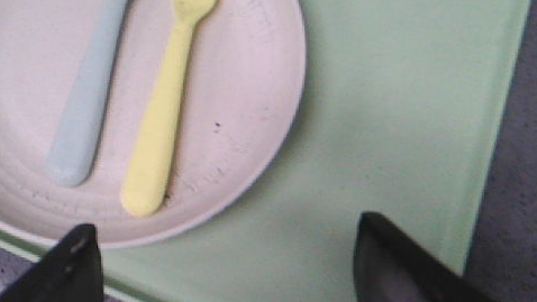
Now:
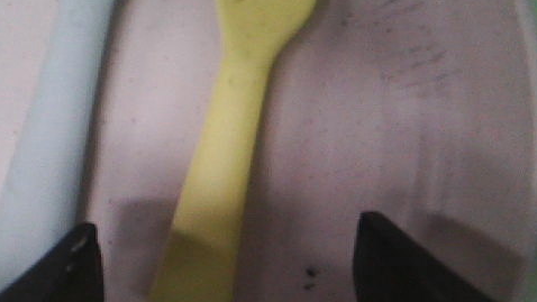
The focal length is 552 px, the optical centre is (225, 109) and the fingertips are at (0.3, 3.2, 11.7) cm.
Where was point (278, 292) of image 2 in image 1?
[201, 134]
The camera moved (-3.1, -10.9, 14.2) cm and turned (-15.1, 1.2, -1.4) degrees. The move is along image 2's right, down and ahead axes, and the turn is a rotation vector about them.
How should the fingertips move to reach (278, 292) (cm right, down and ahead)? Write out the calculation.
Match in image 1: (201, 134)
Lens distortion: small
Without the rotation = (201, 134) rotated by (15.1, -1.2, 1.4) degrees = (190, -14)
Shift in y = -14 - 292 = -306 px
Pixels from centre = -14 - 109 = -123 px
Depth = (focal length * move down - pixels from centre * move ahead) / shift = (552 * (-10.9) - (-123) * 14.2) / (-306) = (-6016.8 - (-1746.6)) / (-306) = -4270.2 / (-306) = 14.0 cm
Right of the camera = (x - centre x) * depth / focal length = (278 - 225) * 14.0 / 552 = 1.3 cm
Down from the camera = (y - centre y) * depth / focal length = (292 - 109) * 14.0 / 552 = 4.6 cm
From the fingertips = (right, down, depth) - fingertips = (1.3, 4.6, 14.0) - (0.3, 3.2, 11.7) = (1.0, 1.4, 2.3) cm
Between the fingers? no
